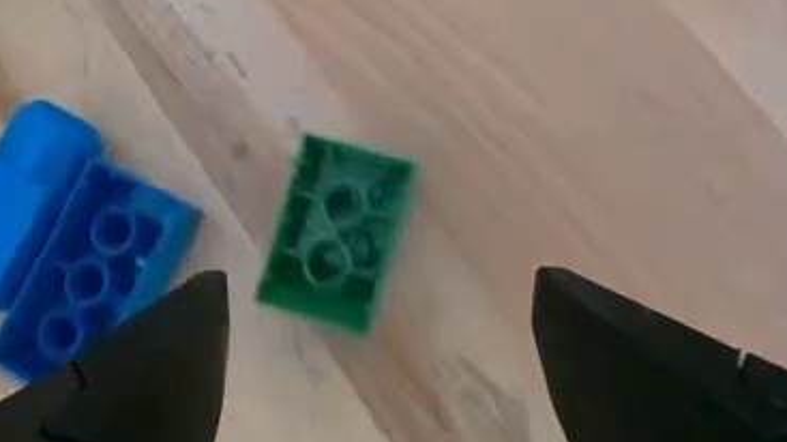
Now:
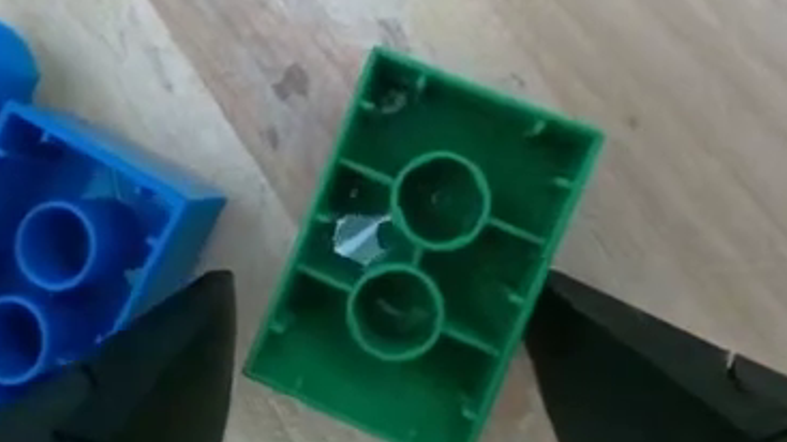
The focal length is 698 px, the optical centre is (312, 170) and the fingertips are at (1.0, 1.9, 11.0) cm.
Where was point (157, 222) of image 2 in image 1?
[167, 220]
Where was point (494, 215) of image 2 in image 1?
[369, 208]
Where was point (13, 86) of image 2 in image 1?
[91, 150]
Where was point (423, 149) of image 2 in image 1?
[332, 180]
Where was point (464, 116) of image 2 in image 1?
[351, 163]
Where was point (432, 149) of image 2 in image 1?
[337, 180]
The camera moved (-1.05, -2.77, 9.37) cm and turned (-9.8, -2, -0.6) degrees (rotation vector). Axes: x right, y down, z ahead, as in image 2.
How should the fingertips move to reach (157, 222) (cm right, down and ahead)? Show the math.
Same point in image 1: (167, 220)
Lens distortion: small
Without the rotation = (167, 220) rotated by (9.8, 2, 0.6) degrees = (192, 99)
Disparity in y = 99 - 222 = -123 px
Pixels from centre = 99 - 170 = -71 px
Depth = (focal length · move down - pixels from centre · move ahead) / disparity = (698 · (-2.77) - (-71) · 9.37) / (-123) = (-1933.46 - (-665.27)) / (-123) = -1268.19 / (-123) = 10.3 cm
Right of the camera = (x - centre x) · depth / focal length = (157 - 312) · 10.3 / 698 = -2.3 cm
Down from the camera = (y - centre y) · depth / focal length = (222 - 170) · 10.3 / 698 = 0.8 cm
From the fingertips = (right, down, depth) - fingertips = (-2.3, 0.8, 10.3) - (1.0, 1.9, 11.0) = (-3.3, -1.1, -0.7) cm
Between the fingers? maybe
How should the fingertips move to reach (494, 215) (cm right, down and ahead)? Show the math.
Same point in image 1: (369, 208)
Lens distortion: small
Without the rotation = (369, 208) rotated by (9.8, 2, 0.6) degrees = (394, 89)
Disparity in y = 89 - 215 = -126 px
Pixels from centre = 89 - 170 = -81 px
Depth = (focal length · move down - pixels from centre · move ahead) / disparity = (698 · (-2.77) - (-81) · 9.37) / (-126) = (-1933.46 - (-758.97)) / (-126) = -1174.49 / (-126) = 9.3 cm
Right of the camera = (x - centre x) · depth / focal length = (494 - 312) · 9.3 / 698 = 2.4 cm
Down from the camera = (y - centre y) · depth / focal length = (215 - 170) · 9.3 / 698 = 0.6 cm
From the fingertips = (right, down, depth) - fingertips = (2.4, 0.6, 9.3) - (1.0, 1.9, 11.0) = (1.4, -1.3, -1.7) cm
Between the fingers? maybe
